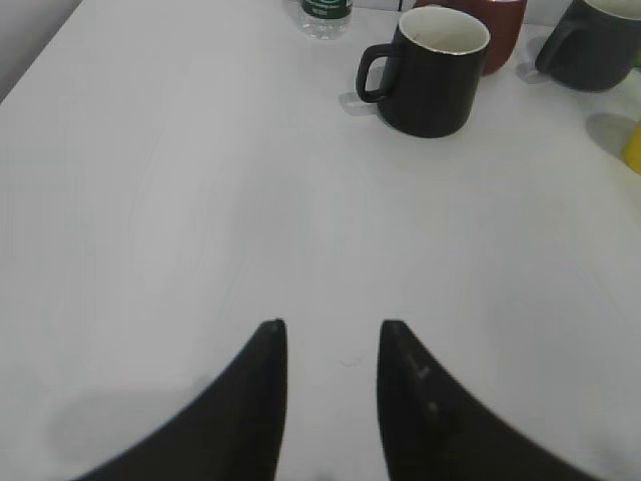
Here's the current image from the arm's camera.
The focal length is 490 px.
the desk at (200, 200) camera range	39.0 cm
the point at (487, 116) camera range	49.9 cm
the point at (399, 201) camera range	40.8 cm
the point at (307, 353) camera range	31.2 cm
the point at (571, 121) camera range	50.5 cm
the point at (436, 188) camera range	42.2 cm
